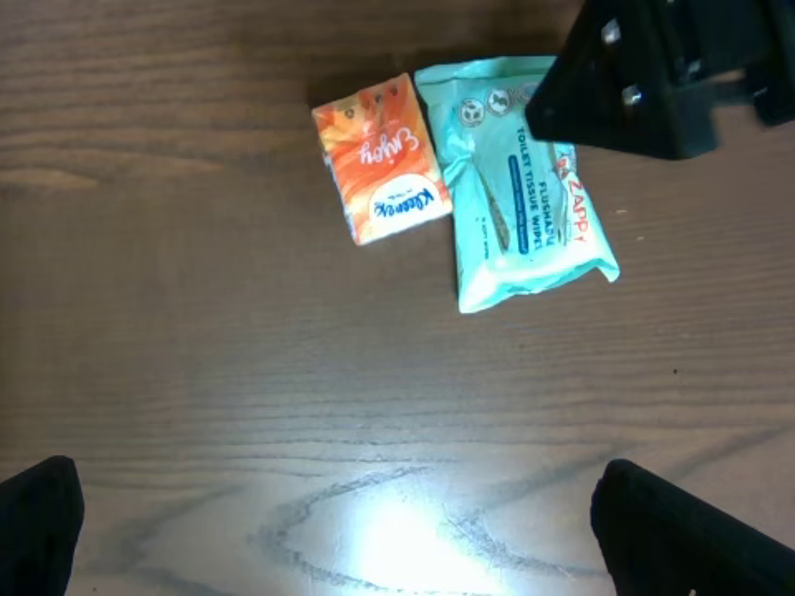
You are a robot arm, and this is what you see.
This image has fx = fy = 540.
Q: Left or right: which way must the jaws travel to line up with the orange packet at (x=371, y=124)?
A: Right.
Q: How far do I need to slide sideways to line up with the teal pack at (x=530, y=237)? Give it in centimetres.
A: 9.5 centimetres right.
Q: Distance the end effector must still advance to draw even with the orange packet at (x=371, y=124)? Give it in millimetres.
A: 212 millimetres.
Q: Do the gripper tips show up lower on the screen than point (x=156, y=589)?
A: No.
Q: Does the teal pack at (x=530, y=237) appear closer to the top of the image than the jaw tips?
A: Yes.
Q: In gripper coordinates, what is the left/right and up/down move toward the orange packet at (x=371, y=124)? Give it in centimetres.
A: 1.9 centimetres right, then 3.2 centimetres up.
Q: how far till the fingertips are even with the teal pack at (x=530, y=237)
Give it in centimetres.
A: 17.4 centimetres.
